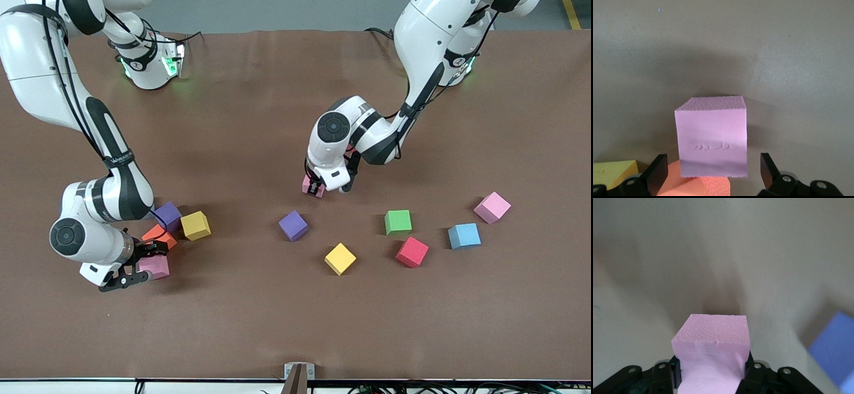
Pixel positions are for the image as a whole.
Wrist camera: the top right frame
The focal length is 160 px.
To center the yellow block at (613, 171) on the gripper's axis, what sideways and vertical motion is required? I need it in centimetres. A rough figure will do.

12 left; 3 down

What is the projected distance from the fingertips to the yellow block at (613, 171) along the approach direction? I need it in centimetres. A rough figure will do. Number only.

2

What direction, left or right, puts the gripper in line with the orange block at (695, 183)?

left

